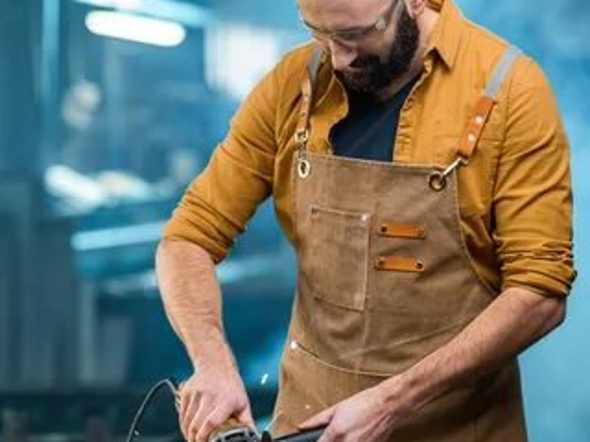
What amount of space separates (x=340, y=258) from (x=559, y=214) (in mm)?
338

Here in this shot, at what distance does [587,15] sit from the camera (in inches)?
244

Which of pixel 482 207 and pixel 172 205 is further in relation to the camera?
pixel 172 205

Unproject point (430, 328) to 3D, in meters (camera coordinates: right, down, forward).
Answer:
(0.20, 0.16, 2.23)

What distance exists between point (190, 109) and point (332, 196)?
5.11m

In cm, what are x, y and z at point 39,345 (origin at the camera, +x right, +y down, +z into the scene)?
(-116, 56, 685)

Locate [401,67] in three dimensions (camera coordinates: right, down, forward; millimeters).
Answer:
(159, -231, 2239)

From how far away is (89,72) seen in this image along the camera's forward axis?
24.1ft

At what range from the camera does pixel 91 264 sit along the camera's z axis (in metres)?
7.16

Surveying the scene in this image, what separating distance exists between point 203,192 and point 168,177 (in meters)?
4.88

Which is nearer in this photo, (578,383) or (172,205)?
(578,383)

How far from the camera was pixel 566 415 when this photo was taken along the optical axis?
576cm

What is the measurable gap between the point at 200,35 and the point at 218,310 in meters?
5.05

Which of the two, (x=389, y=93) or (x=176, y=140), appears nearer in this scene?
(x=389, y=93)

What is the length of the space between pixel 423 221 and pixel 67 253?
475 centimetres

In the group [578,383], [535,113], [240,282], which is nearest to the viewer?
[535,113]

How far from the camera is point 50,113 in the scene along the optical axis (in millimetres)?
7312

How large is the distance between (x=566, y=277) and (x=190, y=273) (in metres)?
0.60

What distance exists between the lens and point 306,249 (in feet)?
7.66

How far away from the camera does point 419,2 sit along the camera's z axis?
222cm

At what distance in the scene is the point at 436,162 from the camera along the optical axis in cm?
221

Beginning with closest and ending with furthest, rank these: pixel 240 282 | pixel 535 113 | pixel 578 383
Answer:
pixel 535 113 < pixel 578 383 < pixel 240 282

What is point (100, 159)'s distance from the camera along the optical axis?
23.9 feet
